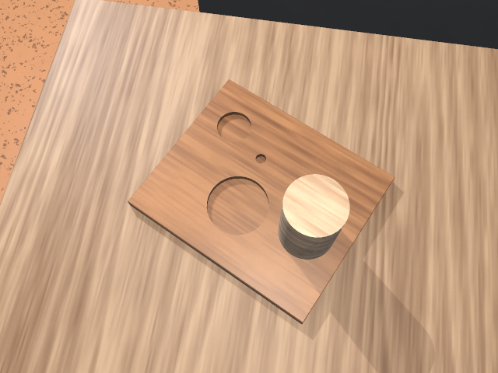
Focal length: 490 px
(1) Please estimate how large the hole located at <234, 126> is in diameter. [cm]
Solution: 2.5 centimetres.
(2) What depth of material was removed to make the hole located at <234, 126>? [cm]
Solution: 0.4 centimetres.
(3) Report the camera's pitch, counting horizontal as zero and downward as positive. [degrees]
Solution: 69 degrees.
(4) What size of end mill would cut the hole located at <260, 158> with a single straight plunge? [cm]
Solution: 0.7 centimetres.
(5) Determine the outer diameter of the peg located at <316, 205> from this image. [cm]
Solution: 3.7 centimetres.
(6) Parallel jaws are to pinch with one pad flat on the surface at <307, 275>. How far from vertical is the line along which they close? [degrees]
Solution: 0 degrees.
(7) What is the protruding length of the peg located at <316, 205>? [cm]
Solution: 5.3 centimetres.
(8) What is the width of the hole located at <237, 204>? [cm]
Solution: 4.2 centimetres.
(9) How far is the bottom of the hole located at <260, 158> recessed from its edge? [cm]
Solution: 0.4 centimetres.
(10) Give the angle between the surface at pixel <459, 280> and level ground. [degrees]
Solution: 0 degrees.
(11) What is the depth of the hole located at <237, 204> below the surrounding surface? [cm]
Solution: 0.4 centimetres.
